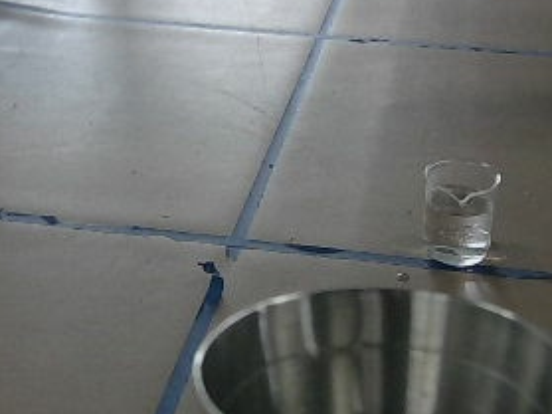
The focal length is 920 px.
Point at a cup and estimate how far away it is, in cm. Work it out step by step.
Pixel: (456, 230)
Edges: (424, 213), (493, 213)
Size in pixels = 493 - 424 = 69 px
True size ≈ 4.6 cm
Distance = focal length * true size / size in pixels = 920 * 4.6 / 69 = 61.3 cm
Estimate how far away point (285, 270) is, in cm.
61.1
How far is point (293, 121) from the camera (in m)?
0.804
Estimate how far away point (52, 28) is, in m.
0.986
